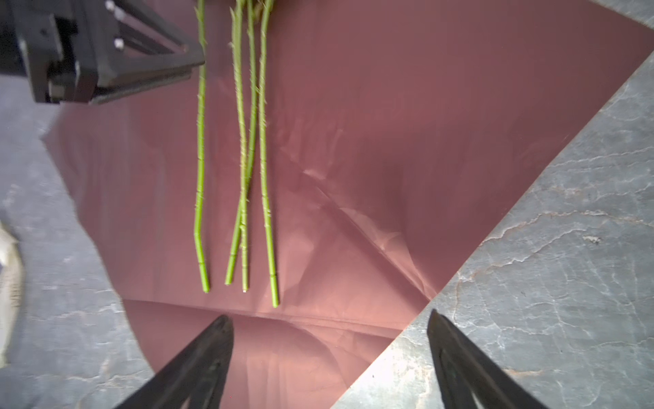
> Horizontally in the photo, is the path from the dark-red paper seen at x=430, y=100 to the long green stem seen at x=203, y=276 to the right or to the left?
left
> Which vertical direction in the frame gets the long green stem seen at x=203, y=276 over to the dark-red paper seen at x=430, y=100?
up
